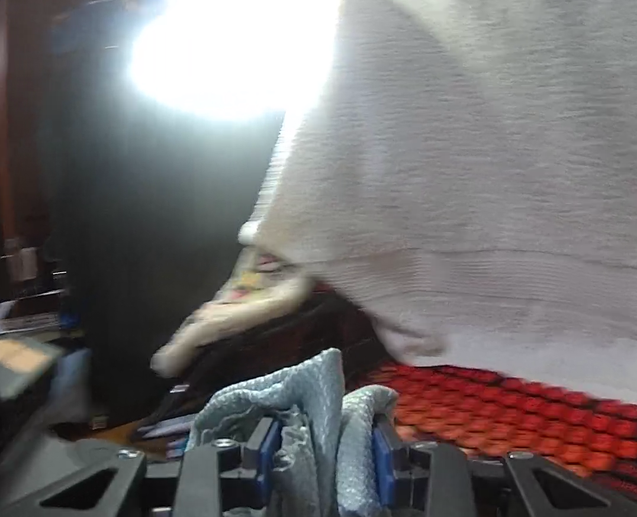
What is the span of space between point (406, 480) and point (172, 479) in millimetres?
51

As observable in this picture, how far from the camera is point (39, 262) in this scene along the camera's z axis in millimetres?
1300

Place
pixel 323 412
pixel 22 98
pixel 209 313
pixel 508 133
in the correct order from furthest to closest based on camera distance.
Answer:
pixel 22 98, pixel 209 313, pixel 508 133, pixel 323 412

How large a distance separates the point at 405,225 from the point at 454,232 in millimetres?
37

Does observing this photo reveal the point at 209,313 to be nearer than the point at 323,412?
No

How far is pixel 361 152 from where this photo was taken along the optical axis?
1.089 ft

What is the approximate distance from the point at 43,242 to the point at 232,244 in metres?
1.186

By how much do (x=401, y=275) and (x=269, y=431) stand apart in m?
0.255

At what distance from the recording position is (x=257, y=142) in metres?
0.492

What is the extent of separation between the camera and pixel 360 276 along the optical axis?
1.150 feet

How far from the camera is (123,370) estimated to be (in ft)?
1.320

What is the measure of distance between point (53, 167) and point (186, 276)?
0.189m

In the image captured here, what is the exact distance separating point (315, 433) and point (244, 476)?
0.030m

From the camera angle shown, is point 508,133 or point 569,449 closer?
point 569,449

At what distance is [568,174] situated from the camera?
0.261 m

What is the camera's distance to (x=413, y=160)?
0.320 meters

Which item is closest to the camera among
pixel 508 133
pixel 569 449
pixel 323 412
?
pixel 323 412

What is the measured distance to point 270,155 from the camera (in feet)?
1.642

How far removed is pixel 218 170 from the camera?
18.59 inches

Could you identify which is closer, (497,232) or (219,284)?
(497,232)

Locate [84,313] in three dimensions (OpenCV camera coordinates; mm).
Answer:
(-235, 48, 395)

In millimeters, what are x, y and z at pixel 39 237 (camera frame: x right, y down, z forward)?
(-955, -106, 1303)

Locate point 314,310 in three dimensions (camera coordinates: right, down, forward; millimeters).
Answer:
(-4, 43, 364)
